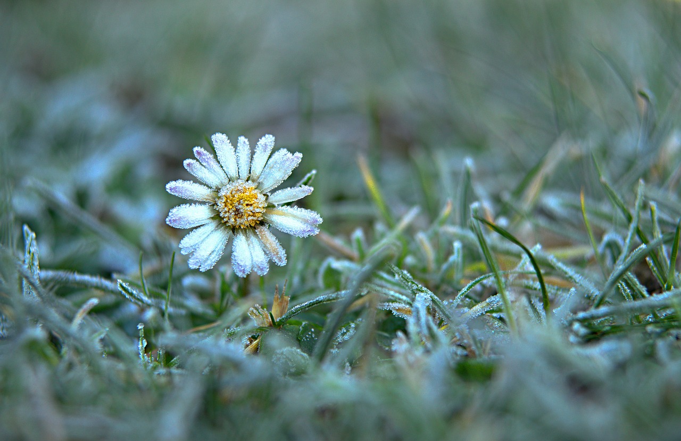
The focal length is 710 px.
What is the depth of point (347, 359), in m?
0.097
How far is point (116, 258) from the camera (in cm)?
13.2
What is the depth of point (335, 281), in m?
0.119
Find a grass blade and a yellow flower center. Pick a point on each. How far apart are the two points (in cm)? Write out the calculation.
Grass blade: pixel (493, 269), depth ≈ 9.7 cm
Yellow flower center: pixel (241, 204), depth ≈ 10.2 cm
Gap across the image ≈ 3.7 cm
Depth gap = 10.2 - 9.7 = 0.5 cm
Distance = sqrt(gap across the image^2 + depth gap^2) = sqrt(3.7^2 + 0.5^2) = 3.7 cm
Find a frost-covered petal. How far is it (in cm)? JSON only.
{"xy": [293, 220], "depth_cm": 10.2}
